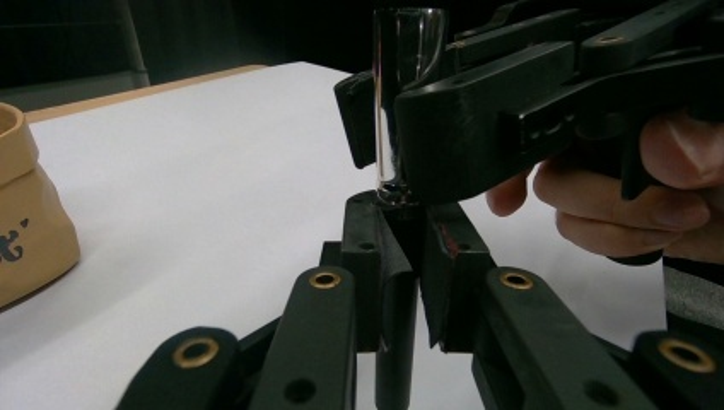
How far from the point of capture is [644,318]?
194 millimetres

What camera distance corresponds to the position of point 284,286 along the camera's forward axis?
0.194 meters

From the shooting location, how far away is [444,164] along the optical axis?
2.97 inches

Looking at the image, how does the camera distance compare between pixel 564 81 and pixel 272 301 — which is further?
pixel 272 301

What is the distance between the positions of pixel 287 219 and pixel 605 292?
194 millimetres

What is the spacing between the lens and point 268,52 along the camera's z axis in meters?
1.453

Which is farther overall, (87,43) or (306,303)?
(87,43)

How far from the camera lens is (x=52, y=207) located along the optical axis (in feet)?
0.576

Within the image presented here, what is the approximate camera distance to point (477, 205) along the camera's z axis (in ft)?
0.900

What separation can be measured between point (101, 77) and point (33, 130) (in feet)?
4.760

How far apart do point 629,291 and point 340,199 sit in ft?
0.611

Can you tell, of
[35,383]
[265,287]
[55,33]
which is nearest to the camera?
[35,383]

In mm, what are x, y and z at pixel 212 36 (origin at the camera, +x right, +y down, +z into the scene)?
(-835, -940, 2051)

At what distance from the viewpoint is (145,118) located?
14.42 inches

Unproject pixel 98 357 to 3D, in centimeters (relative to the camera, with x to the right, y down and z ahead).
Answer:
(-11.0, 6.3, 15.2)

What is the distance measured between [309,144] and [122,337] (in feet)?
0.729

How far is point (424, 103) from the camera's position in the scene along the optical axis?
0.074 m
